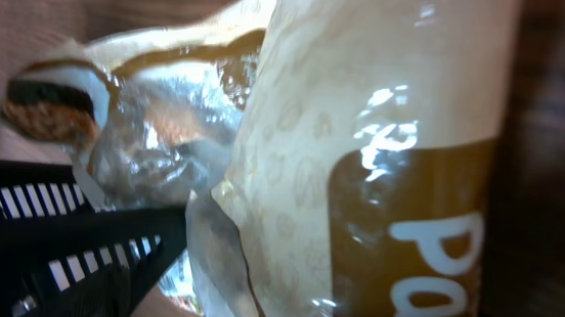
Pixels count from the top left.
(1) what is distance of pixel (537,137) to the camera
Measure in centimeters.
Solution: The camera is 6.8 cm from pixel (537,137).
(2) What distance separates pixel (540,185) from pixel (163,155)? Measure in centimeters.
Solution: Around 10.9 cm.
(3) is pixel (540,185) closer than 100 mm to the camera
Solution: Yes.
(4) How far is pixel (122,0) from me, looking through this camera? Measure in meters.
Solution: Estimated at 0.138 m.
